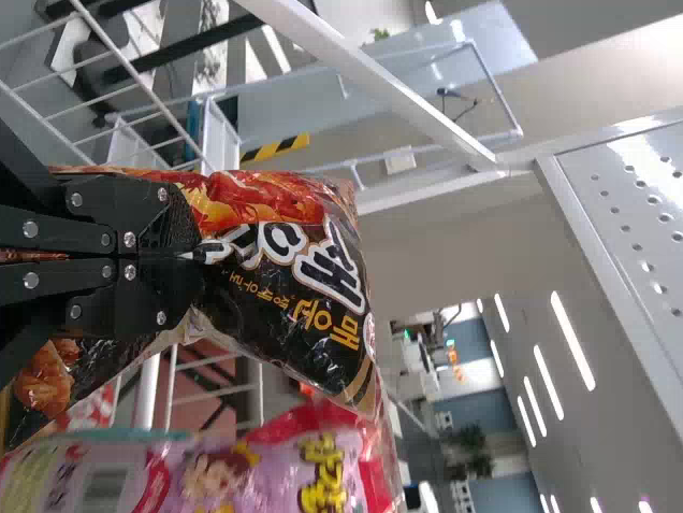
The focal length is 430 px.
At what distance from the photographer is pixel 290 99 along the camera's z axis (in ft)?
6.71

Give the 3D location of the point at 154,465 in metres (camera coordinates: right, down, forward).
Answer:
(-0.092, 0.103, 0.209)

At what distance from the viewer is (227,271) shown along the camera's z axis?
6.83 inches

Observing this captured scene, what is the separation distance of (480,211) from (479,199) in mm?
47

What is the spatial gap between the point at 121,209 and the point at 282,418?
173mm

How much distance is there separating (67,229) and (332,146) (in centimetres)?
188.3

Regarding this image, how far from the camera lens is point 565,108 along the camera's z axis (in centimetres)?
160.8

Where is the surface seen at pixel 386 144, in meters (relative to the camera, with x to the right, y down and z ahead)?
(0.194, -0.486, 1.834)

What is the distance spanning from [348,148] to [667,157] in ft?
5.43

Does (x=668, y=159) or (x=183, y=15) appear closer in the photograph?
(x=668, y=159)

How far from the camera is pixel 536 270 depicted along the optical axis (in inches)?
66.74

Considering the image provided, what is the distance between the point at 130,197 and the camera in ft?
0.42

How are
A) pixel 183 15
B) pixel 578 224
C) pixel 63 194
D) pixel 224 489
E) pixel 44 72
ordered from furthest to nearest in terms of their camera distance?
pixel 183 15 → pixel 44 72 → pixel 578 224 → pixel 224 489 → pixel 63 194

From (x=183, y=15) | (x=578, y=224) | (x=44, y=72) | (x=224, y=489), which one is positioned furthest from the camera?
(x=183, y=15)

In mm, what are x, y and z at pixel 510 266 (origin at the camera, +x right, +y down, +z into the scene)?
(682, 39, 1698)

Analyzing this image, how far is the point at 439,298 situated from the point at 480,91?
89.0 centimetres

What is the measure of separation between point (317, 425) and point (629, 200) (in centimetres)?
26.2

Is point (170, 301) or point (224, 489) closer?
point (170, 301)

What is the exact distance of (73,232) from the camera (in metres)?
0.11

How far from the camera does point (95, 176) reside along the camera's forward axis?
0.12 meters

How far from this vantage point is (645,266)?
0.27 m

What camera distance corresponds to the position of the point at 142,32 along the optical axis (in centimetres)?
226.9
